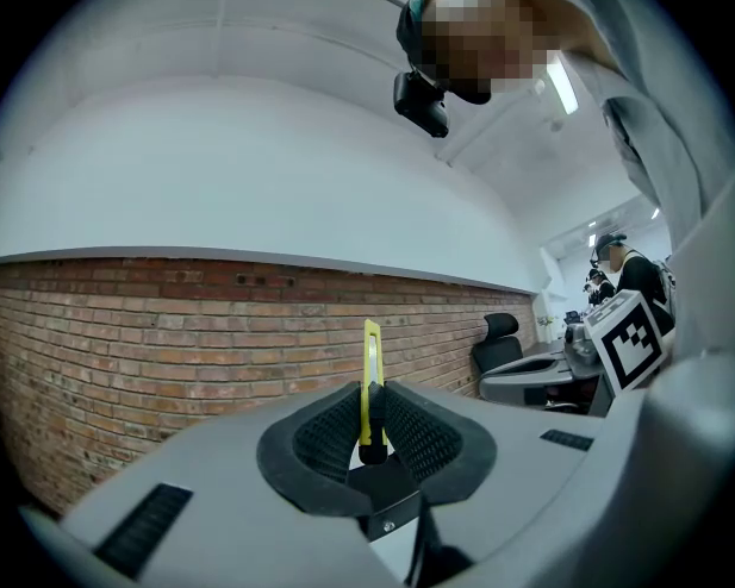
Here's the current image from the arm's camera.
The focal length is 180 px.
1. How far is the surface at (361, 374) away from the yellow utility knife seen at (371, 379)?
0.688 meters
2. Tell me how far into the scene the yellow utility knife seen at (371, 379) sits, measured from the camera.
0.117 meters
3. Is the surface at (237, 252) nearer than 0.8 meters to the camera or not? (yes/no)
Yes
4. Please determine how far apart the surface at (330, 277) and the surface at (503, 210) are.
2.965 meters
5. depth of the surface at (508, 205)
2.498 meters
